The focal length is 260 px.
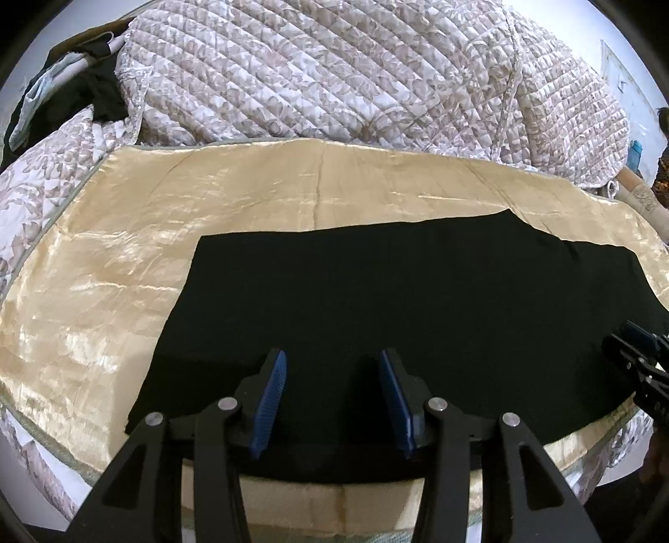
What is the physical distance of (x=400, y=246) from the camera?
0.193 metres

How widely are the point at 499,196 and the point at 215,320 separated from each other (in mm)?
369

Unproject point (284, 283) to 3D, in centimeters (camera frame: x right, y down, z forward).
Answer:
(-3.1, -0.2, 17.0)

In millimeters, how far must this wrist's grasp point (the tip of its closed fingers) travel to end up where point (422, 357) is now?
52

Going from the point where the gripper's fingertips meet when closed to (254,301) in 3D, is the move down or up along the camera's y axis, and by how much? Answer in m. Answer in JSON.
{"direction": "up", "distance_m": 0.025}

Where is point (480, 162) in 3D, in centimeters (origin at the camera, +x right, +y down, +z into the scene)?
(26.8, -22.3, 36.3)

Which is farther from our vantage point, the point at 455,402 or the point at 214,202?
the point at 214,202

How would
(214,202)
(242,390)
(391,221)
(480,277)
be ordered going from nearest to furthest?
(242,390) < (480,277) < (391,221) < (214,202)

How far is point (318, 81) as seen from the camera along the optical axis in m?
0.347

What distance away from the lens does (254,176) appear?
296 mm

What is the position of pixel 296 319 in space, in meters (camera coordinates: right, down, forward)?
(-0.020, 0.020, 0.152)

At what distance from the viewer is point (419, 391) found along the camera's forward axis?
8.4 centimetres

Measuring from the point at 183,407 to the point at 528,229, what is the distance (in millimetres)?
337

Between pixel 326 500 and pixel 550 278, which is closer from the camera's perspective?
pixel 326 500

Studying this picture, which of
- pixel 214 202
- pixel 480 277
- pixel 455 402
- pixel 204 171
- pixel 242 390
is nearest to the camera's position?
pixel 242 390

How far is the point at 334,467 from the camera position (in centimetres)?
9.5

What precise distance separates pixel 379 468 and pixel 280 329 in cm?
9.3

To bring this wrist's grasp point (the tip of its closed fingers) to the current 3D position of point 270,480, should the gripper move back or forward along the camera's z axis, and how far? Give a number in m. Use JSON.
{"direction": "back", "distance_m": 0.041}

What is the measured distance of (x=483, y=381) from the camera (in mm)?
120

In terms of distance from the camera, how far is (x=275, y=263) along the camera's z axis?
18.2 cm

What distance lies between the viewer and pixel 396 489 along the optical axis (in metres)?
0.087

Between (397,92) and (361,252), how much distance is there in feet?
1.187

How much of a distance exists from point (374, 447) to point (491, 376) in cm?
7.8

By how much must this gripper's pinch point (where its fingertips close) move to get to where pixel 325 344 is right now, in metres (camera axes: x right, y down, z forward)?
(-0.002, -0.002, 0.011)

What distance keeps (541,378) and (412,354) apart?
93 millimetres

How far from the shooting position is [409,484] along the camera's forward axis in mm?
88

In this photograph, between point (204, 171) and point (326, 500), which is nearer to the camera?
point (326, 500)
